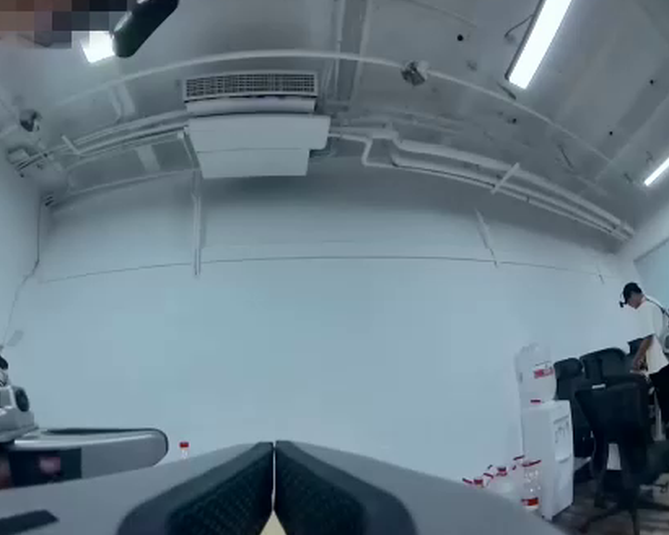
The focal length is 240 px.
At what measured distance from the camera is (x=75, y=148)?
1302 millimetres

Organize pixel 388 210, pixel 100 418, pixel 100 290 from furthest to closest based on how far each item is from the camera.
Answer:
pixel 388 210, pixel 100 290, pixel 100 418

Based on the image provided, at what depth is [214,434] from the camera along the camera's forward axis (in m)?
1.09

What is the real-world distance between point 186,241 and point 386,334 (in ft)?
5.39

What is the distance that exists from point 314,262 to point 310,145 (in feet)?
2.90

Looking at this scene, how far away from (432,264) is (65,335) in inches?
116.97

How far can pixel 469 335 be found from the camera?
71.81 inches

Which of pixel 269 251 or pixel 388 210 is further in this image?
pixel 388 210

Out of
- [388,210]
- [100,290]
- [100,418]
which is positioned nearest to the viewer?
[100,418]

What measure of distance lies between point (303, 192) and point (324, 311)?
1111 mm

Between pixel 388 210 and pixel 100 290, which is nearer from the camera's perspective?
pixel 100 290

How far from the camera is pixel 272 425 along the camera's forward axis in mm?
1210

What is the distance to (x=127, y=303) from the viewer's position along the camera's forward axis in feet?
4.43

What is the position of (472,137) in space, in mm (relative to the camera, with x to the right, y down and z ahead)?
(1305, -1221, 2192)

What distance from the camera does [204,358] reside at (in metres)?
1.31

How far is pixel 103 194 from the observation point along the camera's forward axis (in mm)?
1782

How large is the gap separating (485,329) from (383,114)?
187.9cm

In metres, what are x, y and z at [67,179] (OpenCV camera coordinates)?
(-2.347, -0.988, 1.447)

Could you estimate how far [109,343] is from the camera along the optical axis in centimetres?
117.4

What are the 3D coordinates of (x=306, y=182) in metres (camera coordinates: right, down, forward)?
(-0.231, -0.777, 2.254)

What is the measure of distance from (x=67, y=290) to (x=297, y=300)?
6.263 feet

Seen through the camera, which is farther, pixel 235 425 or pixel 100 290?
pixel 100 290

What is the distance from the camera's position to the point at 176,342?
131.0 cm
